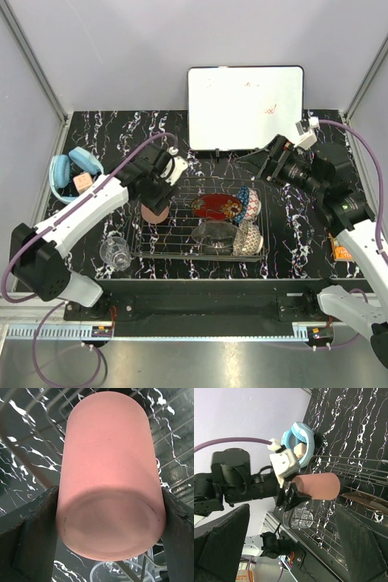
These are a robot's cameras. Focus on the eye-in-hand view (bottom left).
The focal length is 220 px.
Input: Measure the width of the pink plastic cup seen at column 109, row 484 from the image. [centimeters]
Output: 5.7
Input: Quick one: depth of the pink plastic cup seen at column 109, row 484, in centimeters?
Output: 10.1
